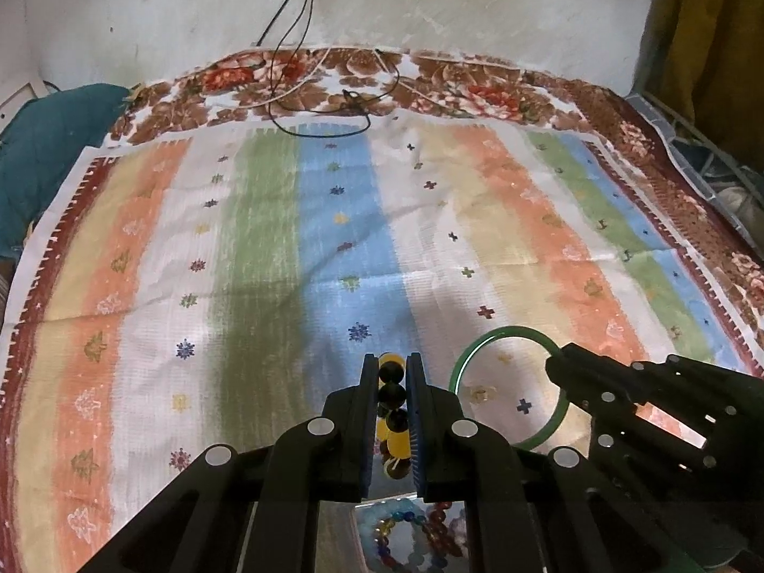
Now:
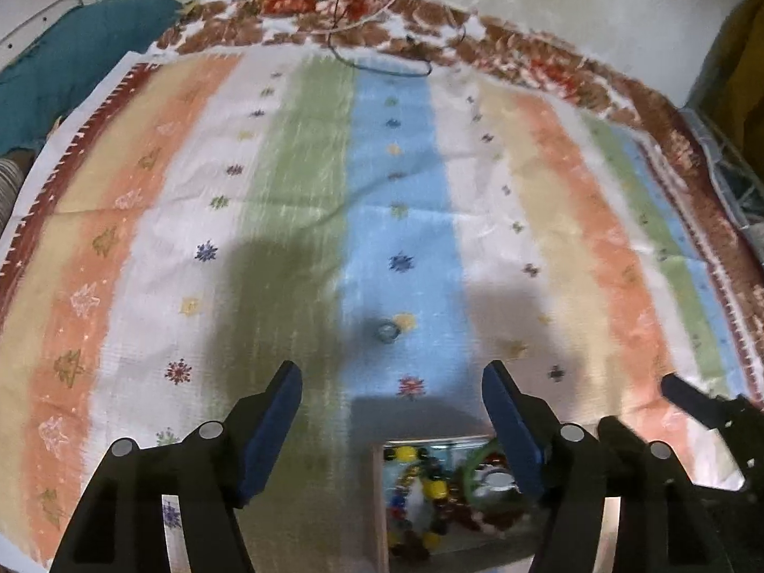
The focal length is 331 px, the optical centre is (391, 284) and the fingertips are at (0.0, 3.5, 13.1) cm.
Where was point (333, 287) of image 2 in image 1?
[300, 367]
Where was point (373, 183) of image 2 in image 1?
[324, 258]
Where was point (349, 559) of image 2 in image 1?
out of view
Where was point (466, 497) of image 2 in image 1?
[445, 529]
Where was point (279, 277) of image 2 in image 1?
[252, 366]
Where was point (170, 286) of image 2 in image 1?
[159, 385]
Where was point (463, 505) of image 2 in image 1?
[443, 534]
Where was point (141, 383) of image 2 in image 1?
[150, 473]
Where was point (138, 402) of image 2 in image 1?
[151, 489]
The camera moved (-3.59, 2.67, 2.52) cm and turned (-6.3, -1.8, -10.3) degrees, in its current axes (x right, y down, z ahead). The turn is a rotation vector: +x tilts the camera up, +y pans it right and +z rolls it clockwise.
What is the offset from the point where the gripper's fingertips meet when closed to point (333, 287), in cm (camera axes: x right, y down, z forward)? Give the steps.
Match in image 1: (300, 367)
Lens distortion: too large to triangulate
Depth ≈ 28.3 cm
Right of the camera = (x - centre x) · depth / focal length = (333 - 391) · 28.3 / 331 = -5.0 cm
Down from the camera = (y - centre y) · depth / focal length = (287 - 284) · 28.3 / 331 = 0.3 cm
From the fingertips = (right, down, depth) - fingertips = (-5.0, 0.3, 28.3) - (0.0, 3.5, 13.1) = (-5.0, -3.2, 15.2) cm
Would the fingertips close on that exact spot? no
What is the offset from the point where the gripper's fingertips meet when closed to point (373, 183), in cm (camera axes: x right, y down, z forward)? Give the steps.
Match in image 1: (324, 258)
Lens distortion: small
Without the rotation = (324, 258) rotated by (6.3, 1.8, 10.3) degrees = (343, 211)
Disparity in x = 343 - 373 = -30 px
Pixels from centre = 343 - 391 = -48 px
Depth = (focal length · move right - pixels from centre · move ahead) / disparity = (331 · (-3.59) - (-48) · 2.52) / (-30) = (-1188.29 - (-120.96)) / (-30) = -1067.33 / (-30) = 35.6 cm
Right of the camera ≈ -2.0 cm
Down from the camera ≈ -11.2 cm
From the fingertips = (right, down, depth) - fingertips = (-2.0, -11.2, 35.6) - (0.0, 3.5, 13.1) = (-2.0, -14.7, 22.5) cm
Would the fingertips close on that exact spot? no
